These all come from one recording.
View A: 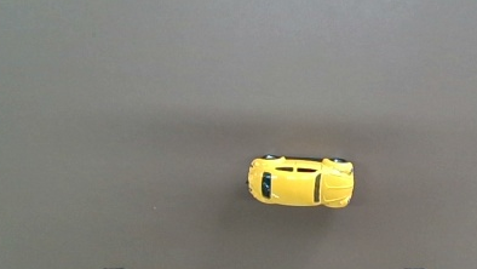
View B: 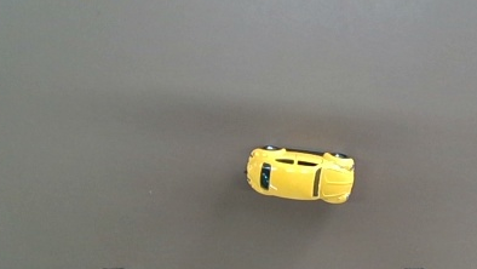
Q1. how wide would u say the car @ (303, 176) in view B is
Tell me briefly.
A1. About 4.5 cm, judging by the image.

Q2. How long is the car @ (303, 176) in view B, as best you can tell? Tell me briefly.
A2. I'd guess 10.6 cm.

